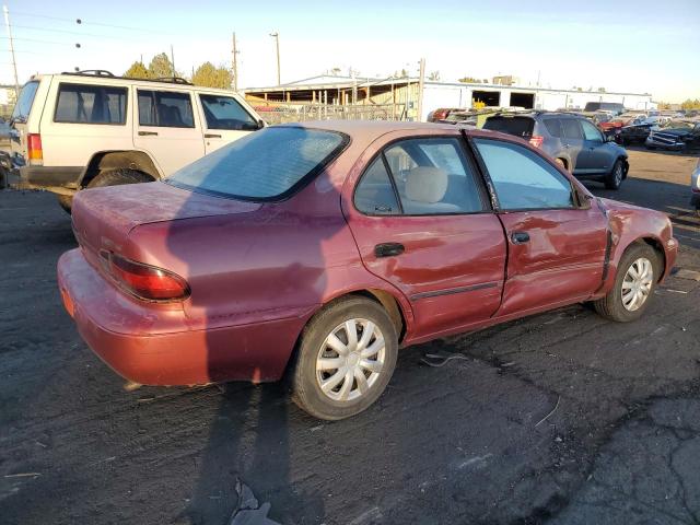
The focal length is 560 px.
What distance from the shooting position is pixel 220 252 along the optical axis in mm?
2607

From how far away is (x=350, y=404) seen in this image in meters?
3.14

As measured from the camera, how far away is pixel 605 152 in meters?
13.5

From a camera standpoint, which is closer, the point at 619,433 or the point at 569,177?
the point at 619,433

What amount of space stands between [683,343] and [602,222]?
1159 mm

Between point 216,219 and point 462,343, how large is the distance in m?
2.27

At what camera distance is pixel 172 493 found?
251cm

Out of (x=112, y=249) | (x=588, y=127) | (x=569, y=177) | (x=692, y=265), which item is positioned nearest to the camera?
(x=112, y=249)

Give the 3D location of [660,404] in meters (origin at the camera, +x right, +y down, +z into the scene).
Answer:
(1.89, 0.86, 3.43)

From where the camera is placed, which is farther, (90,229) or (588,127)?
(588,127)

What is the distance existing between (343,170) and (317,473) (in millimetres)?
1573

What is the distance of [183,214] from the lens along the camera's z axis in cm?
273

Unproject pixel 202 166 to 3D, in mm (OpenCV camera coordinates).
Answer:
(-981, -638, 3754)

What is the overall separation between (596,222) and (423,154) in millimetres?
1603

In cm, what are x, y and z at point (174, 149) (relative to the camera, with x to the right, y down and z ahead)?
(-241, -155, 773)

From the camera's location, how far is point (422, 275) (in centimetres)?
325

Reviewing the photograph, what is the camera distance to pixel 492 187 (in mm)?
3676

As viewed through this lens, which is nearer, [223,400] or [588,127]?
[223,400]

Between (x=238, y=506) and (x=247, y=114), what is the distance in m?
7.00

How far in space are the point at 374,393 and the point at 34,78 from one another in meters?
6.46

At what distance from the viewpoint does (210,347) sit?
266 centimetres

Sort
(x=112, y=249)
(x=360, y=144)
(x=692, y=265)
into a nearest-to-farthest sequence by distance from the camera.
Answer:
(x=112, y=249) → (x=360, y=144) → (x=692, y=265)

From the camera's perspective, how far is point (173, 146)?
7715 millimetres
